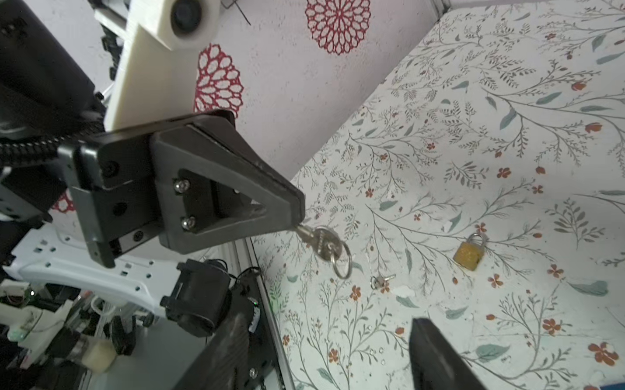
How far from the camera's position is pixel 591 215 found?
284mm

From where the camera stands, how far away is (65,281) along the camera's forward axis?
0.41m

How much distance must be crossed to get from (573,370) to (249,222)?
29.2cm

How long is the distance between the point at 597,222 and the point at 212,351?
36.7 cm

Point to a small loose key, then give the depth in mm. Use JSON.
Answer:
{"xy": [382, 281], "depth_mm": 404}

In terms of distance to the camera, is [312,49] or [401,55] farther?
[401,55]

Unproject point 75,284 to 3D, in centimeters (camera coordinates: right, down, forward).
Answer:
(-30.7, 10.7, 41.1)

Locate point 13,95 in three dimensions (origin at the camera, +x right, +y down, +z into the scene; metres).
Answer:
(-0.165, -0.053, 0.168)

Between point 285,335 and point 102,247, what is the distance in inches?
14.00

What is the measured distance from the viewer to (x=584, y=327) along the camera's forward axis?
9.87 inches

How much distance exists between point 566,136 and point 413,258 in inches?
9.24

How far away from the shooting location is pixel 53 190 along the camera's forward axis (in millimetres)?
230

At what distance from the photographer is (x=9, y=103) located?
0.551ft

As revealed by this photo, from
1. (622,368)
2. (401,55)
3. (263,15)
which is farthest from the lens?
(401,55)

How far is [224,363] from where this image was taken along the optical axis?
0.08 meters

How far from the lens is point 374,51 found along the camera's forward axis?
734mm

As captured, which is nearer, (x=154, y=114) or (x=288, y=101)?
(x=154, y=114)

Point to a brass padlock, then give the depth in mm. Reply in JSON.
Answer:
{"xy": [470, 253], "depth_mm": 336}

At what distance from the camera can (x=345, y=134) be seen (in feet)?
2.18
